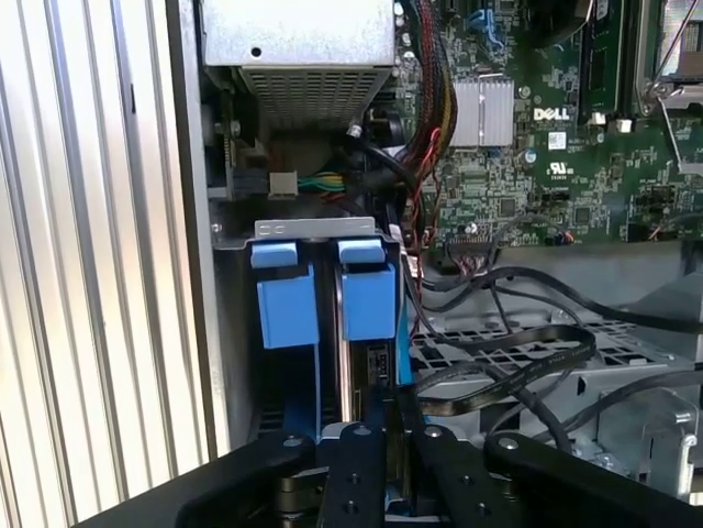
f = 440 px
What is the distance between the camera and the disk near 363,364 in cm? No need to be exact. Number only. 18
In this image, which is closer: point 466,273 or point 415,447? point 415,447
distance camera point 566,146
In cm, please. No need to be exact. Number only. 31
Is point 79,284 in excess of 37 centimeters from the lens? No
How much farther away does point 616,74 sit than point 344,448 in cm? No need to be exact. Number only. 17
